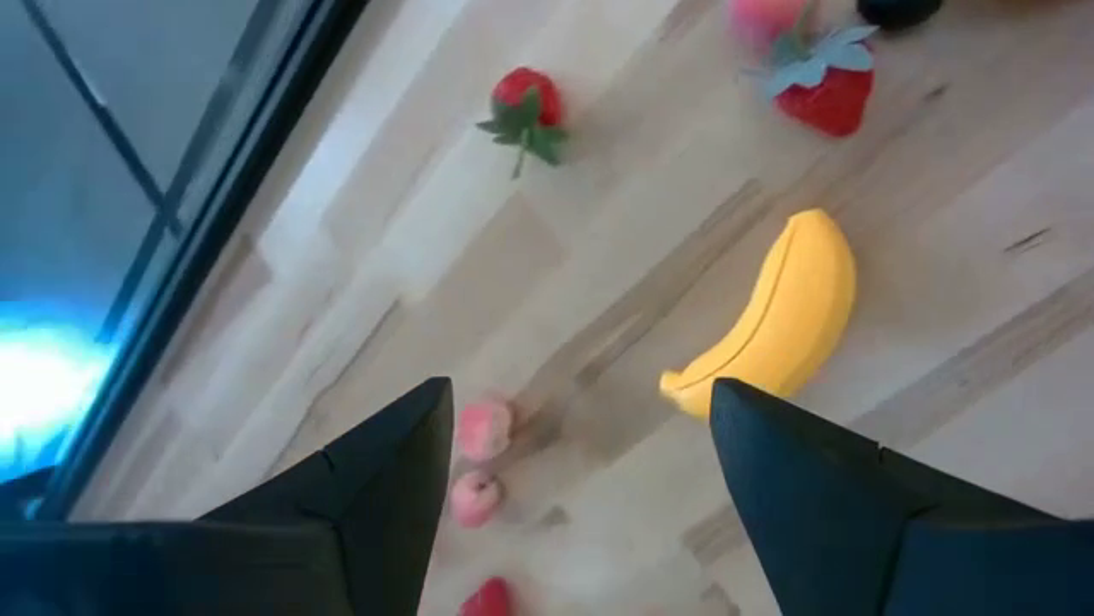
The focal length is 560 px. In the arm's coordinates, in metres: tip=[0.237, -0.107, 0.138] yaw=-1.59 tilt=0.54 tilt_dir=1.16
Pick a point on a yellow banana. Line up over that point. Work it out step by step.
Yellow banana: at (778, 334)
Where the gripper would land: (738, 302)
Offset right in the picture: about 0.019 m
Offset up in the picture: about -0.007 m
Picture right, in the arm's axes = (cos(yaw), sin(yaw)) = (cos(-1.59), sin(-1.59)) = (-0.019, -1.000)
Picture up, in the arm's axes = (-sin(yaw), cos(yaw)) = (1.000, -0.019)
Move = offset right * picture right + offset up * picture up = 0.019 * (-0.019, -1.000) + (-0.007) * (1.000, -0.019) = (-0.007, -0.019) m
New position = tip + move = (0.237, -0.107) + (-0.007, -0.019) = (0.230, -0.126) m
Distance to move = sqrt((-0.007)^2 + (-0.019)^2) = 0.02025 m
Lined up before moving (within 0.02 m)? 0.02025 >= 0.02, so no
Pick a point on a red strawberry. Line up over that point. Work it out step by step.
Red strawberry: at (826, 89)
Where the gripper would land: (738, 302)
Offset right in the picture: about 0.028 m
Offset up in the picture: about 0.079 m
Picture right, in the arm's axes = (cos(yaw), sin(yaw)) = (cos(-1.59), sin(-1.59)) = (-0.019, -1.000)
Picture up, in the arm's axes = (-sin(yaw), cos(yaw)) = (1.000, -0.019)
Move = offset right * picture right + offset up * picture up = 0.028 * (-0.019, -1.000) + 0.079 * (1.000, -0.019) = (0.078, -0.030) m
New position = tip + move = (0.237, -0.107) + (0.078, -0.030) = (0.315, -0.137) m
Distance to move = sqrt(0.078^2 + (-0.030)^2) = 0.084 m
Lined up before moving (within 0.02 m)? 0.084 >= 0.02, so no
